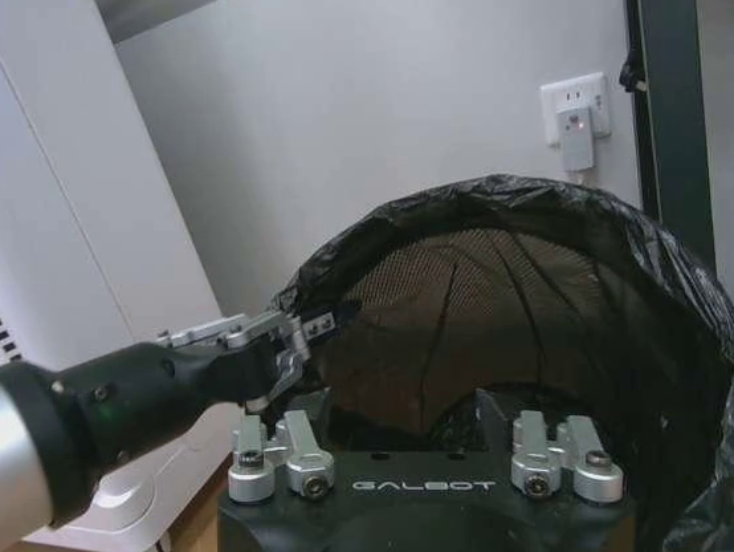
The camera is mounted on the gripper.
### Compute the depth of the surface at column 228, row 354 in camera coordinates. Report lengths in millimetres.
240

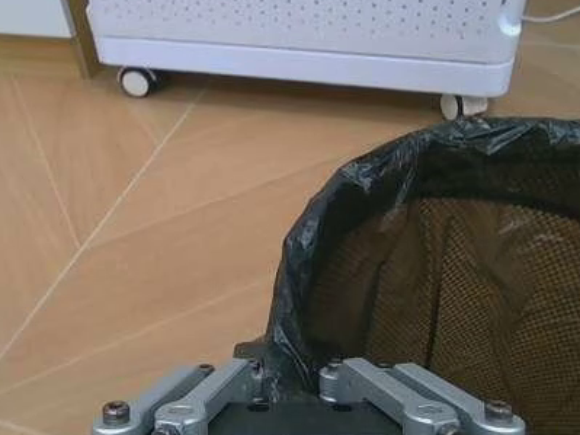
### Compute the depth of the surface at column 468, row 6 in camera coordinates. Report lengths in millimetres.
642

